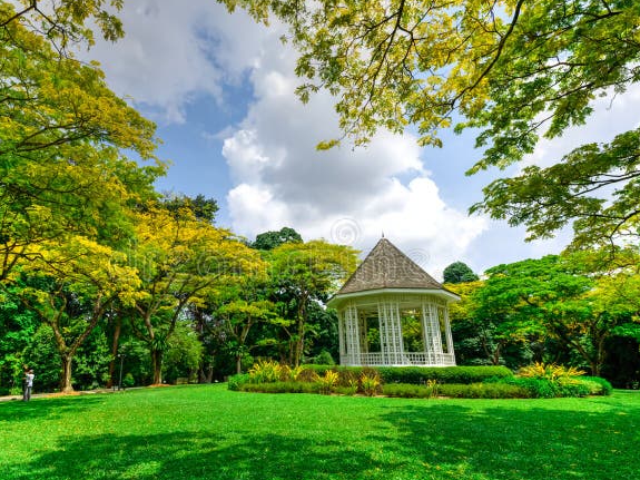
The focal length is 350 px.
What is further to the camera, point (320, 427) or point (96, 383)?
point (96, 383)

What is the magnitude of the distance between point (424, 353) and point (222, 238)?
11.8 metres

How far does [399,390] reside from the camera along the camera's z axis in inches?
468

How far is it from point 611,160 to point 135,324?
20.8 m

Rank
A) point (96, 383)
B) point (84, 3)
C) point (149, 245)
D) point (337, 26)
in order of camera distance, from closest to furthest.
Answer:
point (84, 3) → point (337, 26) → point (149, 245) → point (96, 383)

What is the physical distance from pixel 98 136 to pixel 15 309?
1305 cm

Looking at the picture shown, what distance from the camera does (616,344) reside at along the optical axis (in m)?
22.2

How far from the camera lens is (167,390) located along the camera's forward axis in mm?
15332

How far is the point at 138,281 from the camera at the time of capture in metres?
13.1

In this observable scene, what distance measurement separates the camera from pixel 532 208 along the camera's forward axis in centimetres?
706

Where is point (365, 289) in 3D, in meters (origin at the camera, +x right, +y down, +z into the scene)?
(1.99, 2.35, 16.81)

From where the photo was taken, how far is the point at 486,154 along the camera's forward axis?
22.9 feet

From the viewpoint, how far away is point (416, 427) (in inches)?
269

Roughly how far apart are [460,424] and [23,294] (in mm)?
18620

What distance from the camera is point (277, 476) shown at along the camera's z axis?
390cm

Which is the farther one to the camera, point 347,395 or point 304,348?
point 304,348

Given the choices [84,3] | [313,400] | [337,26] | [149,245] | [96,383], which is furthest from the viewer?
[96,383]

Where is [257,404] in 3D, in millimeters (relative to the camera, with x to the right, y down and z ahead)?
(-1760, 4504, 9228)

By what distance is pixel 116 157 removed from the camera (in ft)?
29.4

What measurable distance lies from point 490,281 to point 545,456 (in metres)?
14.2

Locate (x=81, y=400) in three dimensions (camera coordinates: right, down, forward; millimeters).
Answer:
(-8407, 5649, 11096)

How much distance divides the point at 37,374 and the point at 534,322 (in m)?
26.4

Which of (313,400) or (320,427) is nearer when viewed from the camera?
(320,427)
